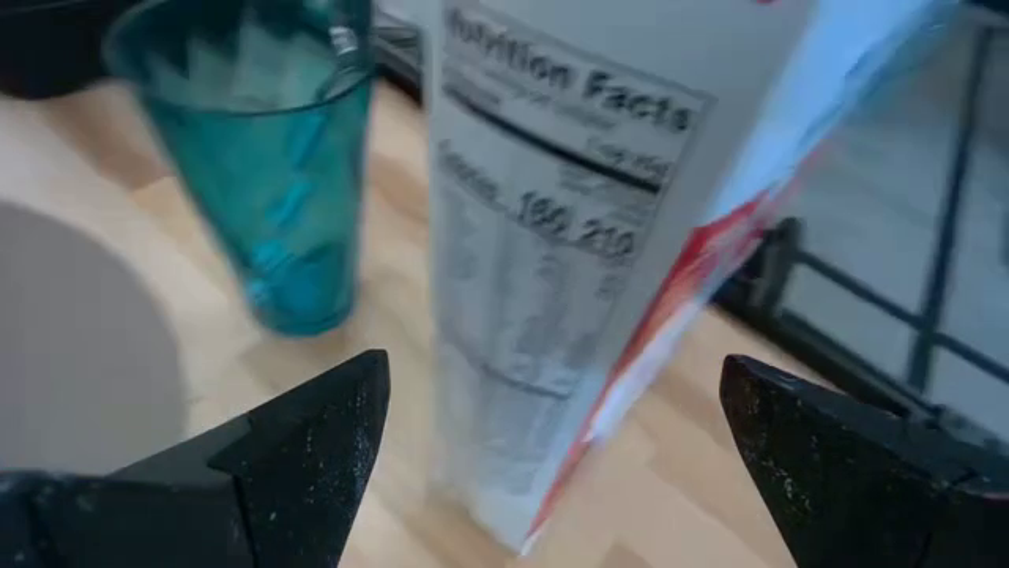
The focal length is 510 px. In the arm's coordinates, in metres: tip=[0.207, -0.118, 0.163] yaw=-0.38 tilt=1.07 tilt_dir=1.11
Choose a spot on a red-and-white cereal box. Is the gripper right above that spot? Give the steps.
Red-and-white cereal box: at (584, 237)
Going straight down, the gripper lands at: (481, 562)
Gap right in the picture: about -0.002 m
Gap up in the picture: about 0.009 m
Picture right, in the arm's axes = (cos(yaw), sin(yaw)) = (cos(-0.38), sin(-0.38)) = (0.929, -0.371)
Picture up, in the arm's axes = (-sin(yaw), cos(yaw)) = (0.371, 0.929)
Move = gap right * picture right + gap up * picture up = -0.002 * (0.929, -0.371) + 0.009 * (0.371, 0.929) = (0.001, 0.009) m
Target = tip + move = (0.207, -0.118) + (0.001, 0.009) = (0.208, -0.109) m
Distance to move = sqrt(0.001^2 + 0.009^2) = 0.009 m
Lined up (within 0.02 m)? 0.009 < 0.02, so yes
